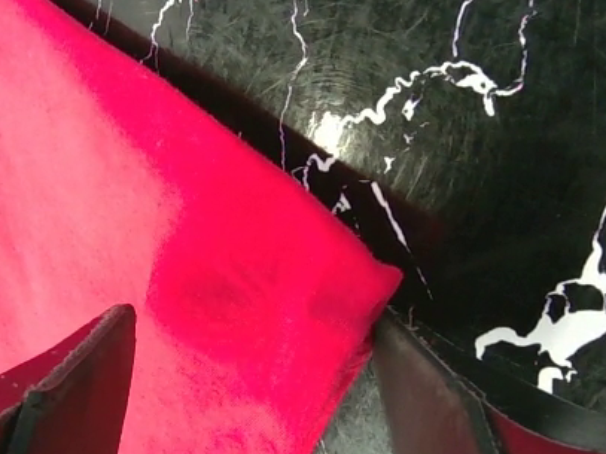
**Can you see whether the spot at pixel (538, 14) or the spot at pixel (145, 232) is farther from the camera?**
The spot at pixel (145, 232) sits farther back.

**Does the camera see the spot at pixel (462, 441) from a shorter distance than the spot at pixel (364, 48)? (Y/N)**
Y

**Give me the depth of the spot at pixel (267, 88). (Unit: cm) A rough figure will do.**
The depth is 15 centimeters.

